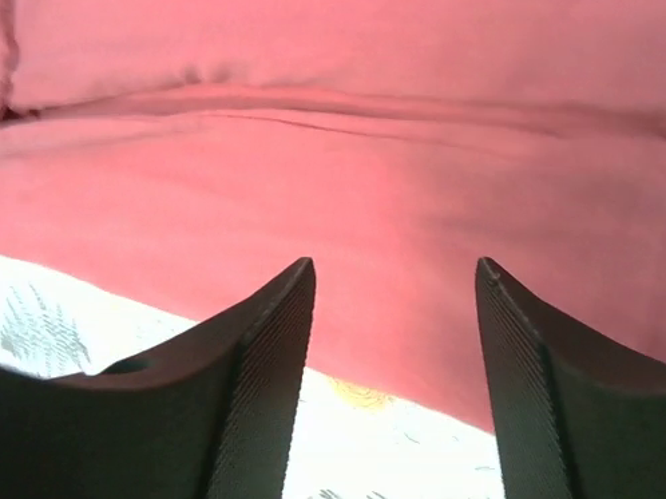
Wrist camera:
**Question:** how far r the fingers from the fabric located at (x=388, y=87)
Report lengths in centimetres. Just the number.
**Answer:** 8.5

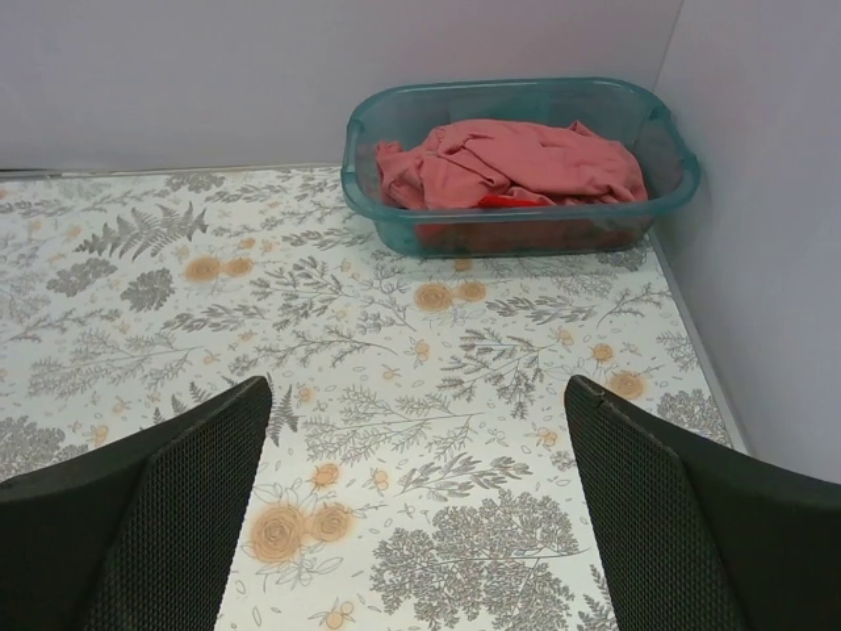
**Question:** how far r the fingers from the cloth located at (x=468, y=161)
Report lengths in centimetres. Just the number.
**Answer:** 44.6

